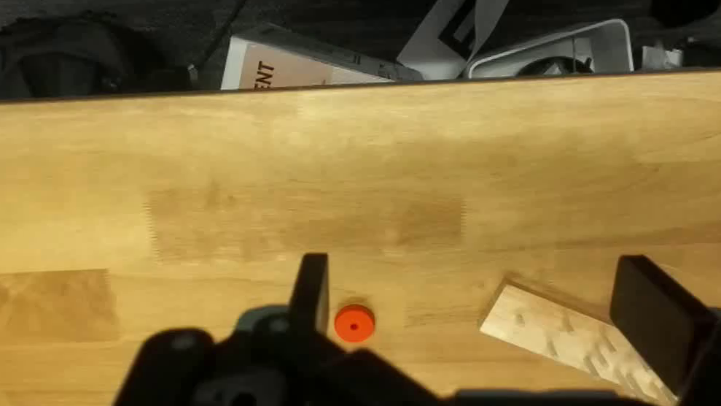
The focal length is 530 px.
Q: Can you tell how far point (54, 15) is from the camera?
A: roughly 126.2 cm
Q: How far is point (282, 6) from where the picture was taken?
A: roughly 123.5 cm
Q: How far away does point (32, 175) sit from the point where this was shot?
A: roughly 45.8 cm
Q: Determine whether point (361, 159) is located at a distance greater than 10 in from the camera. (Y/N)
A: Y
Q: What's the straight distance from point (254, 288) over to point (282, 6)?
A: roughly 91.7 cm
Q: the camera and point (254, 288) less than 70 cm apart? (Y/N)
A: Y
